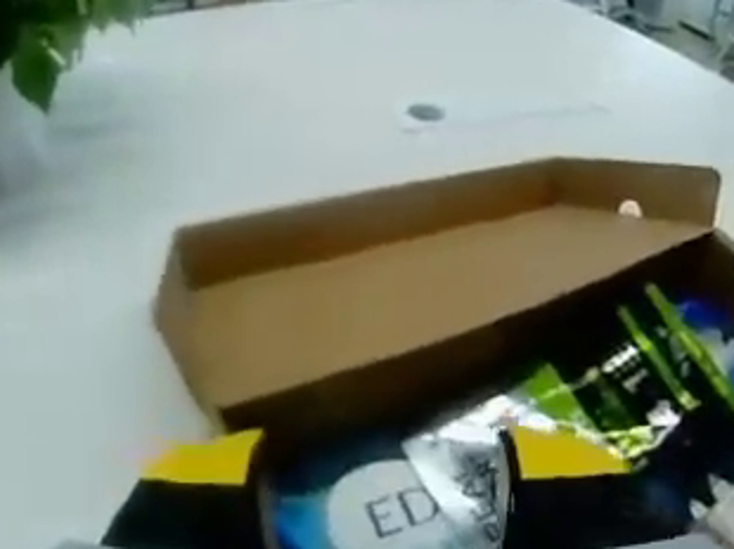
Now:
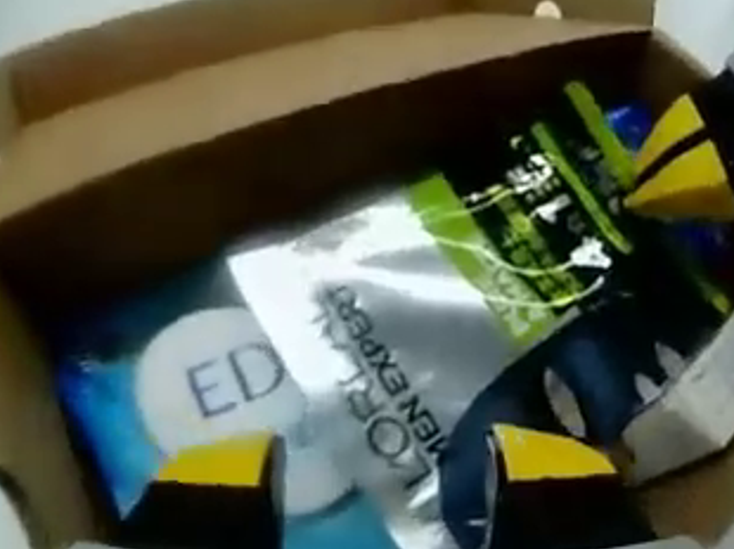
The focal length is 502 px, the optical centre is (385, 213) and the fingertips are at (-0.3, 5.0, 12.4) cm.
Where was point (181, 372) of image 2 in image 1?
[361, 505]
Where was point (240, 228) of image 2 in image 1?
[405, 405]
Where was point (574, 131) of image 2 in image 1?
[652, 317]
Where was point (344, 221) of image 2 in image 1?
[479, 403]
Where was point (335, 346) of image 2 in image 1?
[475, 494]
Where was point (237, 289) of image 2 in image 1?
[400, 447]
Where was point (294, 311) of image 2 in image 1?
[445, 468]
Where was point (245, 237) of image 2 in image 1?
[404, 408]
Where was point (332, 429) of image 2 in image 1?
[472, 546]
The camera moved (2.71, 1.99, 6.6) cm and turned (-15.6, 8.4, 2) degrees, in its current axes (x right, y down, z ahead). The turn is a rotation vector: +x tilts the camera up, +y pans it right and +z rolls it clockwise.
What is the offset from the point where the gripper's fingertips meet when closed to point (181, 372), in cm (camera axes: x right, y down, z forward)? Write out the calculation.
Same point in image 1: (361, 505)
Lens distortion: too large to triangulate
Estimated depth ≈ 13.9 cm
Right of the camera ≈ -6.2 cm
Down from the camera ≈ 4.9 cm
From the fingertips = (right, down, depth) − fingertips = (-6.2, 4.9, 13.9) − (-0.3, 5.0, 12.4) = (-5.9, -0.1, 1.5) cm
If I closed now, would that point be between the fingertips? no
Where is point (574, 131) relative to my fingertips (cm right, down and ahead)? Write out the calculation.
Same point in image 1: (652, 317)
Lens distortion: too large to triangulate
Estimated depth ≈ 19.3 cm
Right of the camera ≈ 7.7 cm
Down from the camera ≈ -3.4 cm
From the fingertips = (right, down, depth) − fingertips = (7.7, -3.4, 19.3) − (-0.3, 5.0, 12.4) = (8.0, -8.4, 6.9) cm
If I closed now, would that point be between the fingertips? no
